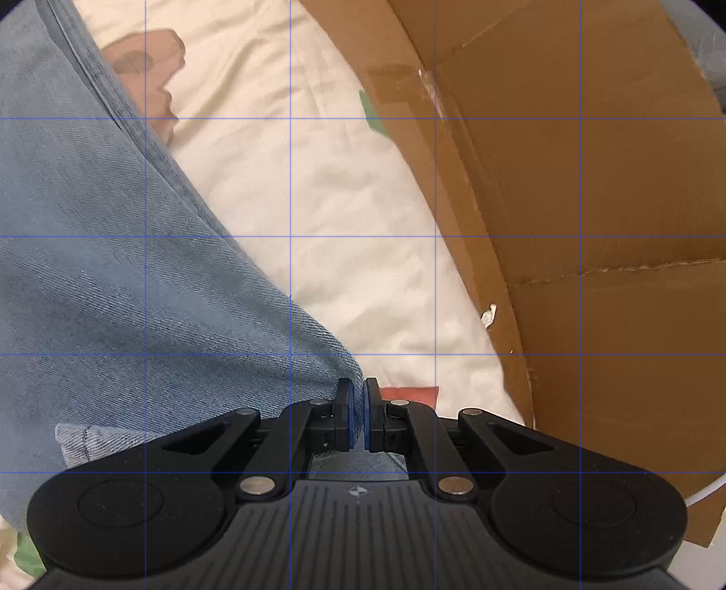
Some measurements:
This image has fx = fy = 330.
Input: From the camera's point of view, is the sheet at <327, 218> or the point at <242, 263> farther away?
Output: sheet at <327, 218>
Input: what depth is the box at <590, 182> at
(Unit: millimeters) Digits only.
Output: 169
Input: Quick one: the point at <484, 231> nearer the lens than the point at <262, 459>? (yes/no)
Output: No.
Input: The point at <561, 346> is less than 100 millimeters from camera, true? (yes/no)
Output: No.
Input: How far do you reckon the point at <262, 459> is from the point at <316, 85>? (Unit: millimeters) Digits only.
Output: 212
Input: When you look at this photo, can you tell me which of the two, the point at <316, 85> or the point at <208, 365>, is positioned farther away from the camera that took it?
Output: point at <316, 85>
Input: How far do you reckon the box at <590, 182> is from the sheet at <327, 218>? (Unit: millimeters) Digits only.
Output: 170
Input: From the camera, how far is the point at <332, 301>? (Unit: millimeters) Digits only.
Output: 190
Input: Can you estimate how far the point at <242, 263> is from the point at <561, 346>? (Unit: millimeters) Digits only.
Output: 236
